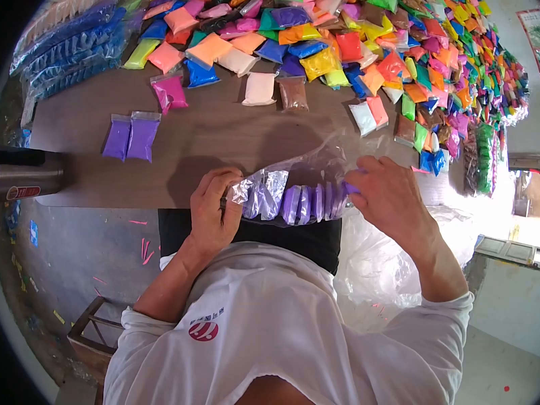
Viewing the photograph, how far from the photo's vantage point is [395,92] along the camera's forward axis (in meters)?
0.359

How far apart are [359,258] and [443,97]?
0.484m

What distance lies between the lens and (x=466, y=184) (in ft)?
1.575

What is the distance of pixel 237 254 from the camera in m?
0.359

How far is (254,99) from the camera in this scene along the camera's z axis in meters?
0.298

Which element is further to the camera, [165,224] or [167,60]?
[165,224]

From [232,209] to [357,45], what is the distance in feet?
1.202

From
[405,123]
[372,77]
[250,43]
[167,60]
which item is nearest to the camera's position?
[167,60]

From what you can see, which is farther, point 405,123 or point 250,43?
point 405,123

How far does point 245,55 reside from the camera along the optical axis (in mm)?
283

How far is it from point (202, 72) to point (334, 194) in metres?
0.284

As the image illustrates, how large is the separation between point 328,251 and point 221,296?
25.2cm

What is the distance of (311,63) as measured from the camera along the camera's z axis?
29.4 centimetres

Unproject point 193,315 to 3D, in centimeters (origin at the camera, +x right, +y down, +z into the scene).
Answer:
(-12.2, 17.3, 27.1)

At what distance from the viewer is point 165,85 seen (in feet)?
0.851

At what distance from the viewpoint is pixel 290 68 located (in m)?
0.308

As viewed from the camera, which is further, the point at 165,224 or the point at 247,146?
the point at 165,224

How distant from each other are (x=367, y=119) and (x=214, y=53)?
0.984 ft

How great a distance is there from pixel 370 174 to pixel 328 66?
0.727ft

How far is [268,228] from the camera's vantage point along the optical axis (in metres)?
0.414

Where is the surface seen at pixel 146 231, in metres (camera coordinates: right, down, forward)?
(-0.610, 0.139, 0.876)

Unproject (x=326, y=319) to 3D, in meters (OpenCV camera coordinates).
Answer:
(0.074, 0.163, 0.247)

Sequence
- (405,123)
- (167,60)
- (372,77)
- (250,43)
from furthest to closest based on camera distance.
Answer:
(405,123) → (372,77) → (250,43) → (167,60)
